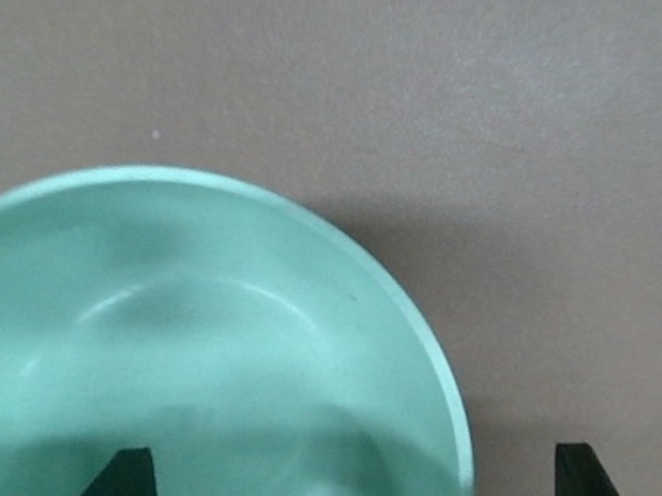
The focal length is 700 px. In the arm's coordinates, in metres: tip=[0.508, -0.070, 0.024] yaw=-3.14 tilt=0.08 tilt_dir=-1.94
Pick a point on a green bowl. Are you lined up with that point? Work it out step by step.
Green bowl: at (147, 367)
Going straight down, the gripper lands at: (358, 429)
Error right in the image ≈ -0.056 m
Error up in the image ≈ 0.016 m
Image right, in the arm's axes = (cos(yaw), sin(yaw)) = (cos(-3.14), sin(-3.14)) = (-1.000, -0.002)
Image up, in the arm's axes = (-sin(yaw), cos(yaw)) = (0.002, -1.000)
Move = error right × image right + error up × image up = -0.056 × (-1.000, -0.002) + 0.016 × (0.002, -1.000) = (0.056, -0.016) m
Target = tip + move = (0.508, -0.070) + (0.056, -0.016) = (0.564, -0.086) m
Distance to move = √(0.056² + (-0.016)²) = 0.058 m
Lined up (within 0.02 m)? 0.058 ≥ 0.02, so no
